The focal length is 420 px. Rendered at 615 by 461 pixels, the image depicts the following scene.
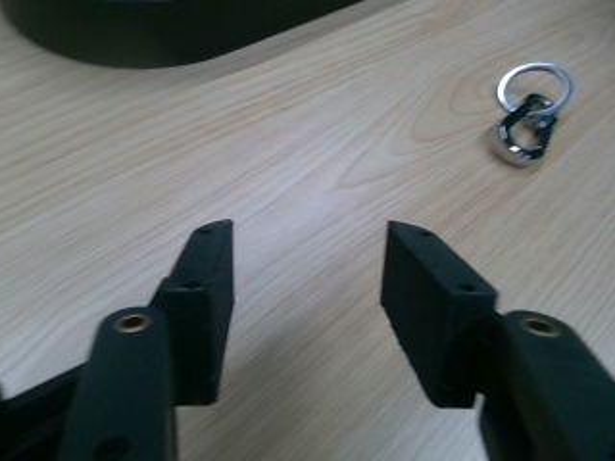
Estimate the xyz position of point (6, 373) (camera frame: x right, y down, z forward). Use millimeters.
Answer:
(-84, 40, 109)

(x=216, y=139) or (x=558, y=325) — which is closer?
(x=558, y=325)

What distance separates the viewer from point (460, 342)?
0.07m

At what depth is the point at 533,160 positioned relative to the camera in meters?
0.18

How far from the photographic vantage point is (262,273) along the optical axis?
0.14 metres

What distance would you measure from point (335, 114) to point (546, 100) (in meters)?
0.10

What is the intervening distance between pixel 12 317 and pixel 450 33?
9.83 inches

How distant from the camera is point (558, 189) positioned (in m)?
0.18

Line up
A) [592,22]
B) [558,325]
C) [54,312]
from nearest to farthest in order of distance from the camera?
[558,325], [54,312], [592,22]

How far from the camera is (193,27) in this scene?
0.18m

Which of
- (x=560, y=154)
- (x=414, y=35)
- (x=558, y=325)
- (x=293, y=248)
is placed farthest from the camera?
(x=414, y=35)

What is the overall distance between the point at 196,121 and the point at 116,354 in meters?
0.13

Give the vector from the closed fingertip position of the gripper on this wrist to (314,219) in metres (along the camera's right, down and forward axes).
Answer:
(0.003, -0.011, 0.041)

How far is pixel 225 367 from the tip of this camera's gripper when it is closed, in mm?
41

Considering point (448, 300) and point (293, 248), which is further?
point (293, 248)

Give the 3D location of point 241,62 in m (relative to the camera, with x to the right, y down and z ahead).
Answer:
(-0.032, -0.081, 0.198)

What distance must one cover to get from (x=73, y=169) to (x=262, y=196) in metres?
0.07

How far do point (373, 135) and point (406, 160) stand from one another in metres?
0.02

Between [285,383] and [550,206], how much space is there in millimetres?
131

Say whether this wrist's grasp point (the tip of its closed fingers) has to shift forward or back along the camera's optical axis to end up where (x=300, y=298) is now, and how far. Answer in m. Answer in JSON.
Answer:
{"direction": "forward", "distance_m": 0.023}

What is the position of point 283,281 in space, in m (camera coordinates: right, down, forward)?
(-0.008, 0.017, 0.139)

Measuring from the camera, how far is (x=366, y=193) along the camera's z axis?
16.6 cm

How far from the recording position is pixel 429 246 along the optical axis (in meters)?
0.09

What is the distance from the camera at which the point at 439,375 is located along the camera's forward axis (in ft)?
0.26

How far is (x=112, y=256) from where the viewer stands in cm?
13.3

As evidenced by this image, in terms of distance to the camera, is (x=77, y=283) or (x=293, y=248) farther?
(x=293, y=248)

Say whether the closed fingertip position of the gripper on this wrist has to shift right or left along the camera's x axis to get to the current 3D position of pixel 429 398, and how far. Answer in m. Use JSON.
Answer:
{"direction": "right", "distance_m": 0.024}
